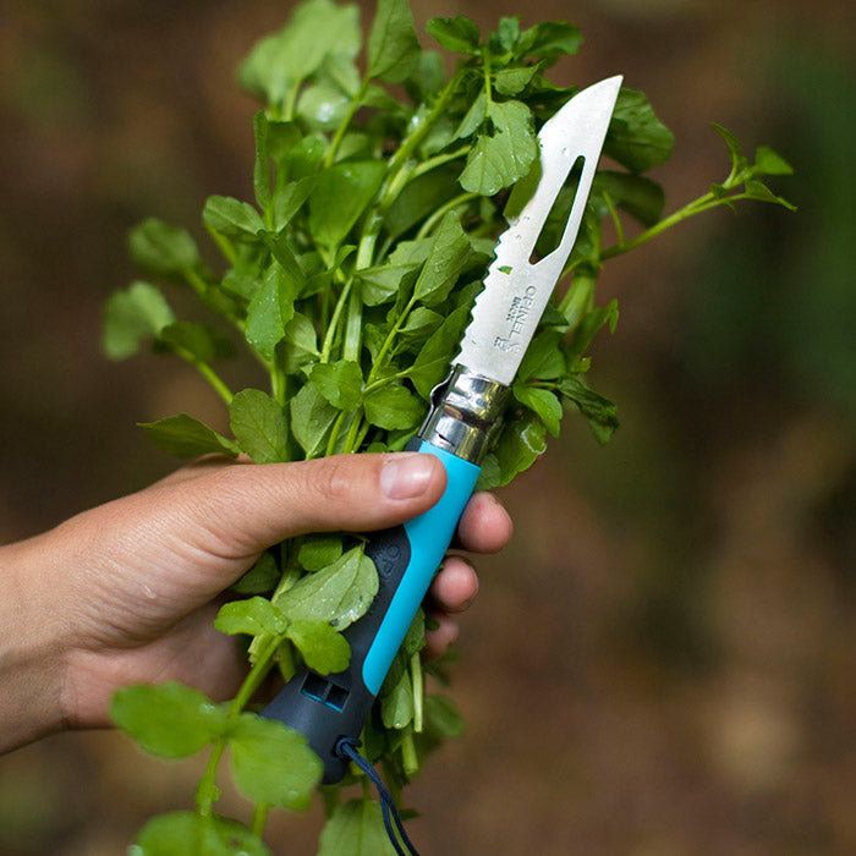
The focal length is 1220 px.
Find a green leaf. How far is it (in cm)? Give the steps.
Pixel: (170, 718)
Edge pixels: (110, 706), (223, 729)
Apparent size = √((223 − 110)² + (729 − 706)²) = 115 px
Real size ≈ 2.6 cm
Distance from the camera = focal length × real size / apparent size = 1220 × 2.6 / 115 = 27.6 cm
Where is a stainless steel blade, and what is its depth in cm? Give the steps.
Pixel: (519, 241)
Edge pixels: (482, 373), (609, 77)
Apparent size = √((609 − 482)² + (373 − 77)²) = 322 px
Real size ≈ 8.2 cm
Distance from the camera = focal length × real size / apparent size = 1220 × 8.2 / 322 = 31.1 cm
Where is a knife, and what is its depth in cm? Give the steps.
Pixel: (457, 433)
Edge pixels: (325, 780), (619, 76)
Apparent size = √((619 − 325)² + (780 − 76)²) = 763 px
Real size ≈ 19.4 cm
Distance from the camera = focal length × real size / apparent size = 1220 × 19.4 / 763 = 31.0 cm
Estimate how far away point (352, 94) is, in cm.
35.3
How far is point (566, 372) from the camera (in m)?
0.324
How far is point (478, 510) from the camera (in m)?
0.338
